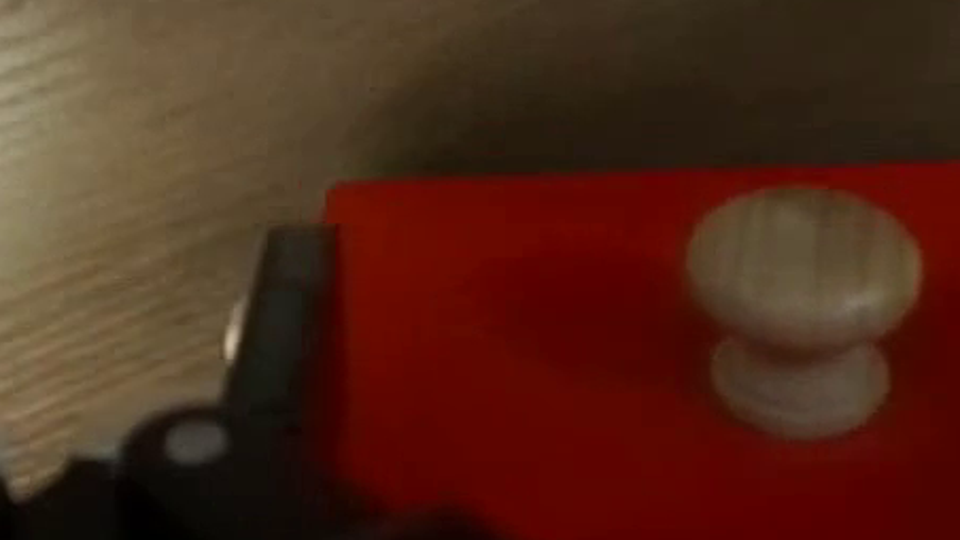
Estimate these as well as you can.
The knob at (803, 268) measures 21 mm across.
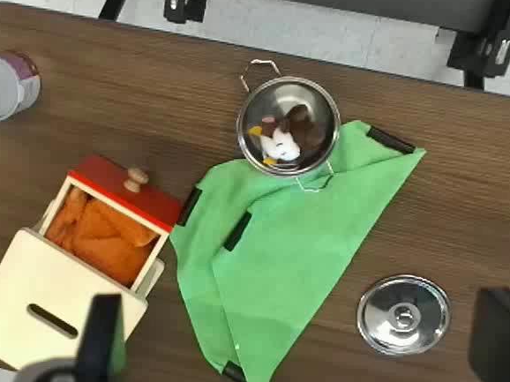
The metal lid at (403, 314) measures 98 mm across.
